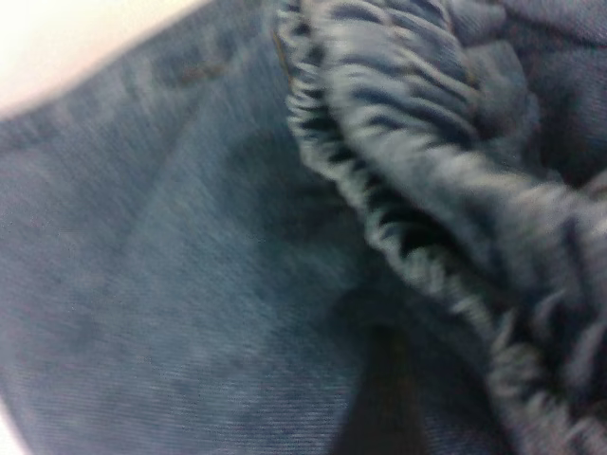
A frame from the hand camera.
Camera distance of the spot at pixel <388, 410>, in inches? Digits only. 3.6
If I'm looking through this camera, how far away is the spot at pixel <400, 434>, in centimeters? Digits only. 8.6
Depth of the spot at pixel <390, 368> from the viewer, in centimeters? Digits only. 10.6
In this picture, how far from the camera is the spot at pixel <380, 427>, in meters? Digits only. 0.088
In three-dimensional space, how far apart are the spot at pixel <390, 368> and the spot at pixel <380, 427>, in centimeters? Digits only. 1.9
